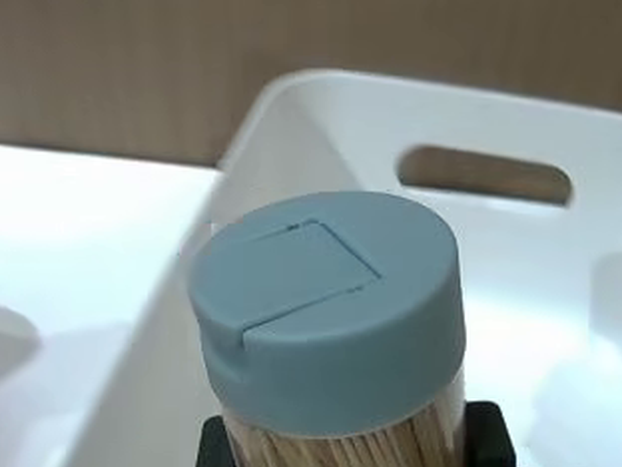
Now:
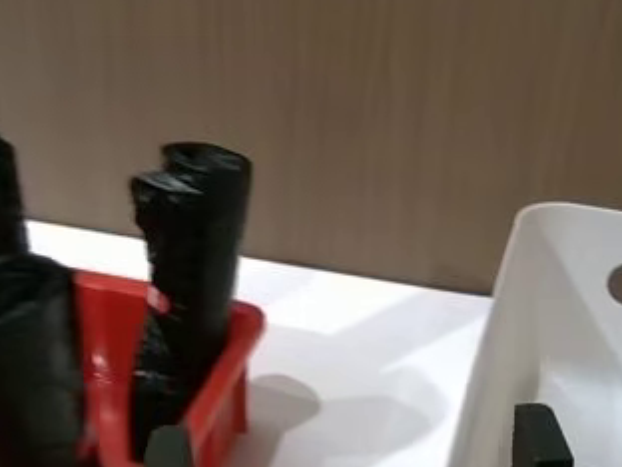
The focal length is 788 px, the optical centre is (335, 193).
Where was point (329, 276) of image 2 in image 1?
[87, 159]
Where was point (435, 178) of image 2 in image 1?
[197, 34]
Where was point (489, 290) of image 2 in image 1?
hidden
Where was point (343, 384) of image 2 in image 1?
[77, 310]
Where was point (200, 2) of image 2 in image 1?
out of view
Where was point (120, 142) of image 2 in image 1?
out of view
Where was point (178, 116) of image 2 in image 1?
out of view
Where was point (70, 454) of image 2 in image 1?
out of view
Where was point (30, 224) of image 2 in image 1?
out of view
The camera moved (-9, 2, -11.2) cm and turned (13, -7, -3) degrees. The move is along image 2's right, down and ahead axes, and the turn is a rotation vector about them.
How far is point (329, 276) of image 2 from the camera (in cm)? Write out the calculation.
In image 1: (87, 159)
Lens distortion: small
With the camera's turn undone = (87, 159) rotated by (-13, 7, 3) degrees = (184, 328)
Disparity in x = 184 - 329 = -145 px
Pixels from centre = 184 - 335 = -151 px
Depth = (focal length * move right - pixels from centre * move ahead) / disparity = (788 * (-9) - (-151) * (-11.2)) / (-145) = (-7092 - 1691.2) / (-145) = -8783.2 / (-145) = 60.6 cm
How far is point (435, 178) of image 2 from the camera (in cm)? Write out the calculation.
In image 1: (197, 34)
Lens distortion: small
With the camera's turn undone = (197, 34) rotated by (-13, 7, 3) degrees = (300, 212)
Disparity in x = 300 - 435 = -135 px
Pixels from centre = 300 - 335 = -35 px
Depth = (focal length * move right - pixels from centre * move ahead) / disparity = (788 * (-9) - (-35) * (-11.2)) / (-135) = (-7092 - 392) / (-135) = -7484 / (-135) = 55.4 cm
